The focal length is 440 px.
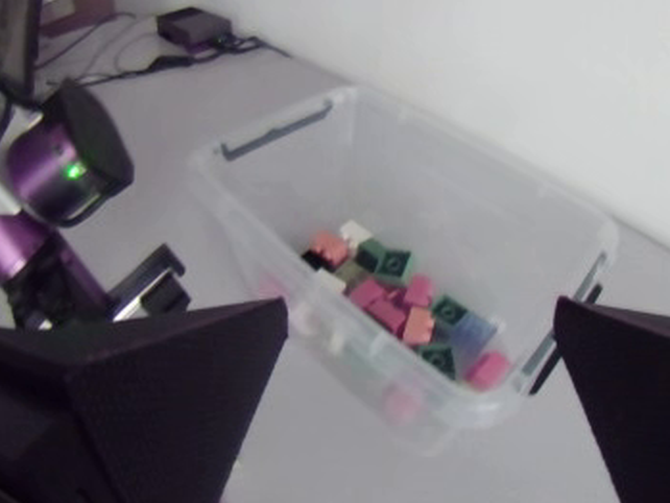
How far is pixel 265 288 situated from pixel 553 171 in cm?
45.2

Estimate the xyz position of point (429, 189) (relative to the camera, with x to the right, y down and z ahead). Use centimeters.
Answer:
(8.3, -5.5, 37.8)

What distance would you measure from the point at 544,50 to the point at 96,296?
56.9 centimetres

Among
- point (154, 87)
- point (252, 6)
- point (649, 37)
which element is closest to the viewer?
point (649, 37)

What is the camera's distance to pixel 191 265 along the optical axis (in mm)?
483

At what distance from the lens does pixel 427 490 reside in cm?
31.2

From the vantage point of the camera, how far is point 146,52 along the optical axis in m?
0.949

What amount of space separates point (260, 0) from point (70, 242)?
69.4 centimetres

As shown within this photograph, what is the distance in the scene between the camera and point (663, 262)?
460 millimetres

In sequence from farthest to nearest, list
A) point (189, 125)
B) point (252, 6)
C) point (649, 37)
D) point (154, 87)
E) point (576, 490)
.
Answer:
point (252, 6), point (154, 87), point (189, 125), point (649, 37), point (576, 490)

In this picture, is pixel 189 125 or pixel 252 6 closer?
pixel 189 125

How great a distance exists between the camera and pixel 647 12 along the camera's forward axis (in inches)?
13.79

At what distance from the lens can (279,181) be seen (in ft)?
1.315

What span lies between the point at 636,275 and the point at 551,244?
251 millimetres

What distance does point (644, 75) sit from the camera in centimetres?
39.8

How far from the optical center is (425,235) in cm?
41.0

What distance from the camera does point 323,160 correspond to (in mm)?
421

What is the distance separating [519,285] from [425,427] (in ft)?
0.478

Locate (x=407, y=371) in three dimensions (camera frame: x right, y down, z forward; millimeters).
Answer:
(33, 58, 204)

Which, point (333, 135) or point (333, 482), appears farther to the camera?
point (333, 135)

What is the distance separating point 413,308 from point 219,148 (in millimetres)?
220

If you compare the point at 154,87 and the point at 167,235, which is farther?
the point at 154,87

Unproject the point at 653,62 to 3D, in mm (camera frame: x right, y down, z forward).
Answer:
(371, -220, 379)
